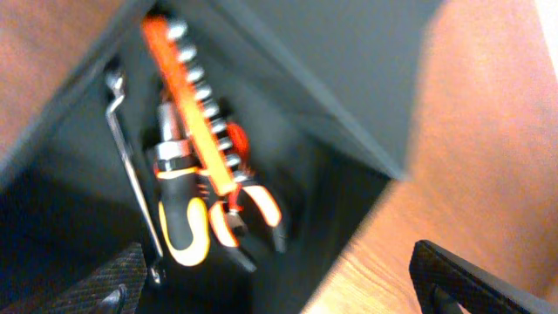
The distance between the lens and pixel (424, 69) is 30cm.
Comparing how far pixel (26, 94) and pixel (99, 291) are from the camera, the nearer is pixel (99, 291).
From where the picture was taken, pixel (198, 221) is about 19cm away.
